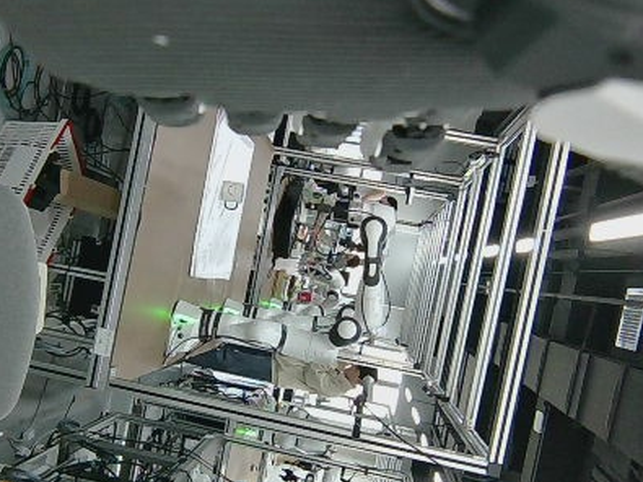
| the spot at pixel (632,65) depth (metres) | 0.10 |
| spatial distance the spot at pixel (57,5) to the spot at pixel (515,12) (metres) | 0.06 |
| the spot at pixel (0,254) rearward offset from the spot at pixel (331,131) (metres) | 0.91 |
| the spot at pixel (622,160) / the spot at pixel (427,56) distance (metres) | 0.04 |
